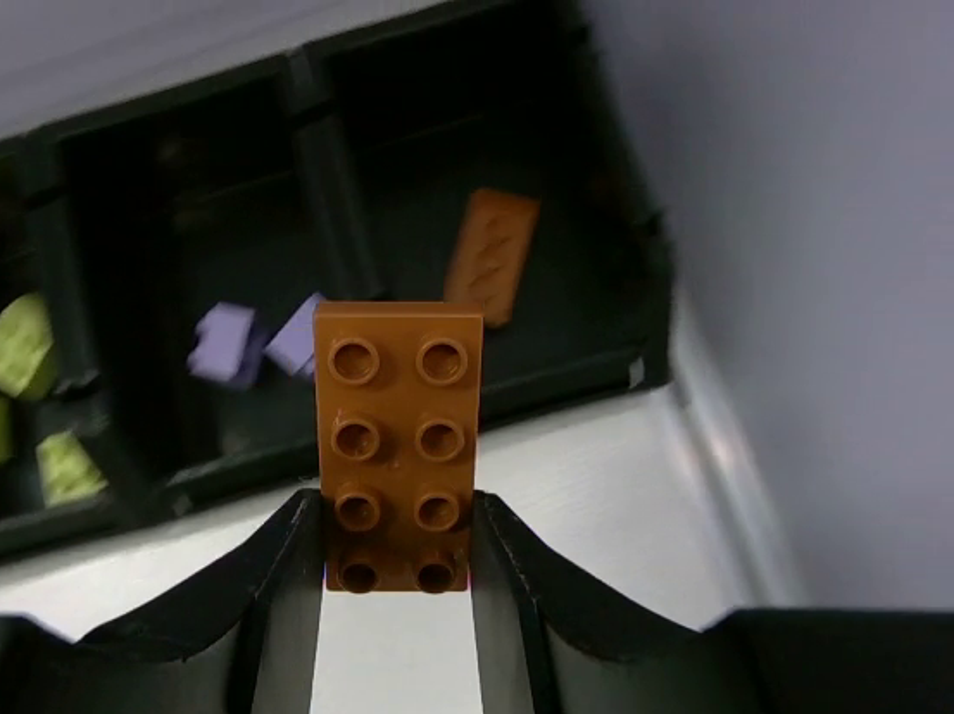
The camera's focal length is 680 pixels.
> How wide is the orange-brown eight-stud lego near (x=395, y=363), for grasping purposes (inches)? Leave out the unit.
1.2
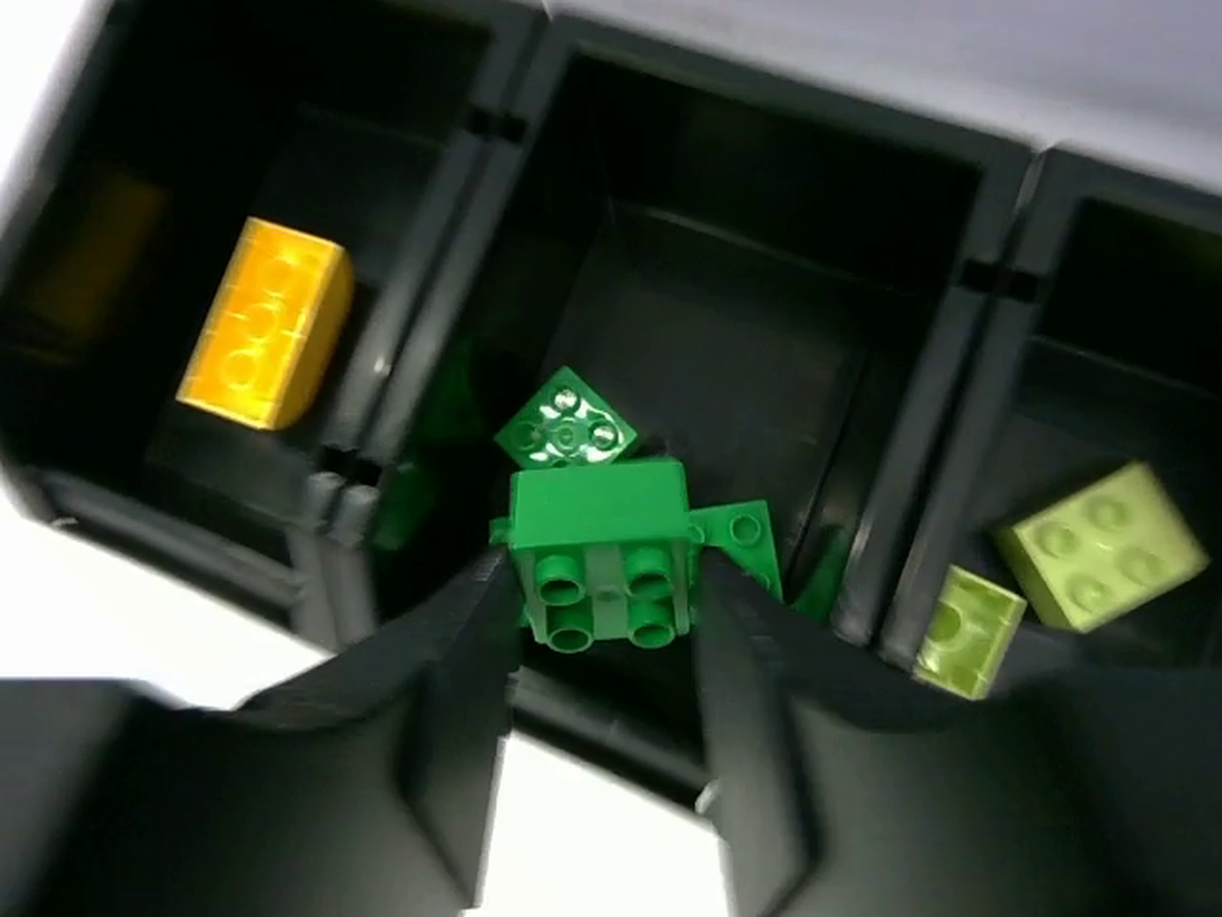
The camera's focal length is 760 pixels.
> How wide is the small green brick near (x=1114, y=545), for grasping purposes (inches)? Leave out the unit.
1.8
